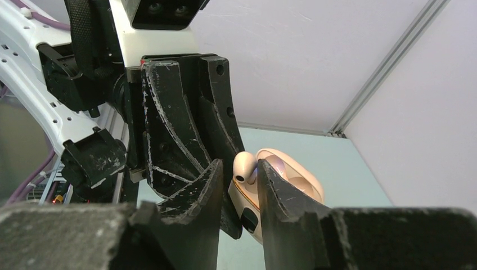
**fingers to the white earbud at 244,161 how far
[m]**
0.008 m.

